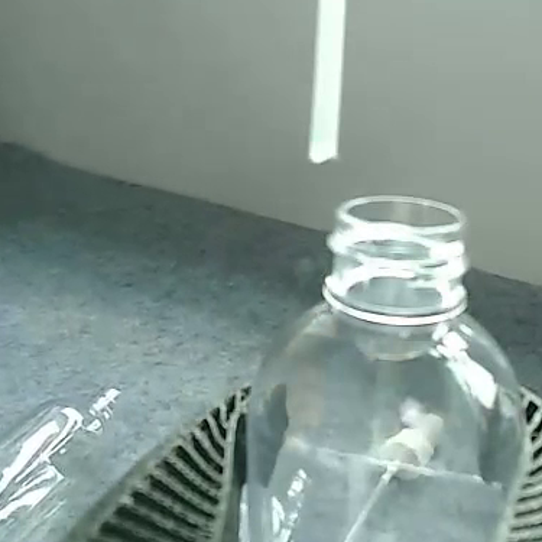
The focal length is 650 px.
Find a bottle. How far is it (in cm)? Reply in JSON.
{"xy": [388, 450], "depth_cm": 9.6}
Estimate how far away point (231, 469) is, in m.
0.103
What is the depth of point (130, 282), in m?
0.463
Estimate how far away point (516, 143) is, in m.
0.454
